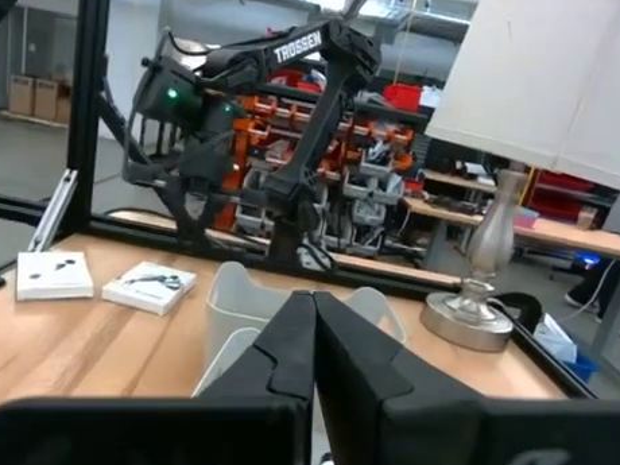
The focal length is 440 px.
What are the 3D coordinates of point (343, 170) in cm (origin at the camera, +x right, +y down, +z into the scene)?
(15.9, -31.3, 222.8)

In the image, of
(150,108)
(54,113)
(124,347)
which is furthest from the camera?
(54,113)

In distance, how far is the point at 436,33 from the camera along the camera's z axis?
4520 millimetres

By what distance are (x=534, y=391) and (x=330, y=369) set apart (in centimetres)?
56.4

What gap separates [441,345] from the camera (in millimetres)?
615

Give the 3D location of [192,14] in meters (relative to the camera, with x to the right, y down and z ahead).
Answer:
(-1.277, -2.356, 4.580)

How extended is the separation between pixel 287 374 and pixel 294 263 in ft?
2.220

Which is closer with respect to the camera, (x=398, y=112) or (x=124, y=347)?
(x=124, y=347)

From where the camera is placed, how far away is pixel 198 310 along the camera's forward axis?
547 mm

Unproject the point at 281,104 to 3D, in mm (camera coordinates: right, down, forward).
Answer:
(-155, -659, 2241)

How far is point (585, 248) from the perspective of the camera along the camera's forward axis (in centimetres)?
237.0

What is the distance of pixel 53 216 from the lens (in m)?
0.627

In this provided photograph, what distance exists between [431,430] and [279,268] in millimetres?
694

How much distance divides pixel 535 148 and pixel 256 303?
1.181 ft

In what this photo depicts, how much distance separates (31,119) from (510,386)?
19.303 ft

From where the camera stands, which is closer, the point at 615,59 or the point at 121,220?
the point at 615,59

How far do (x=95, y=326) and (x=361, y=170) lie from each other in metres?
1.843

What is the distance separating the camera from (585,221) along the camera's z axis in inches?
109.09

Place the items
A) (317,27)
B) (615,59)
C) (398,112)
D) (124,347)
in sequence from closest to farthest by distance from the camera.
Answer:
(124,347) → (615,59) → (317,27) → (398,112)

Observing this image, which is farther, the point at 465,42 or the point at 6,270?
the point at 465,42

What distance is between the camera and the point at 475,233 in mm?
652

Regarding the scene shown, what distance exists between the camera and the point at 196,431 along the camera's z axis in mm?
34

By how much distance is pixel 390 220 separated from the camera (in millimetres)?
2337
